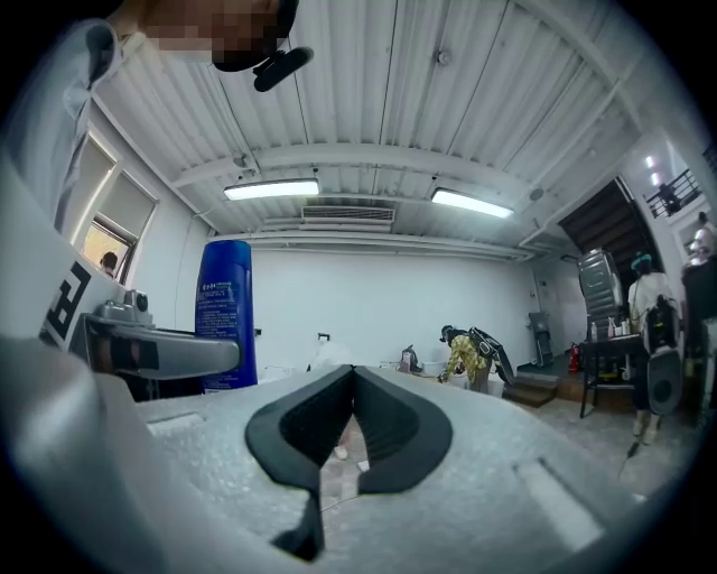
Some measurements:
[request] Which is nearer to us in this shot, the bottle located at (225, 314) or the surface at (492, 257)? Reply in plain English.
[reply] The bottle located at (225, 314).
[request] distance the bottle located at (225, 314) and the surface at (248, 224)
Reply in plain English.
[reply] Straight line: 335 centimeters.
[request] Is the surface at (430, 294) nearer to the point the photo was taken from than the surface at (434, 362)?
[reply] No.
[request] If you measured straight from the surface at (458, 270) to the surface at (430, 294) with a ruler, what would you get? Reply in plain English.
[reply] Somewhere around 77 centimeters.
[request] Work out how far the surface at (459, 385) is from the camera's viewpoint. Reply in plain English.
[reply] That's 188 centimeters.
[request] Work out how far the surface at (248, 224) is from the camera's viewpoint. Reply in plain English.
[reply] 269 centimeters.
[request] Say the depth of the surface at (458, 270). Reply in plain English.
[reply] About 282 centimeters.
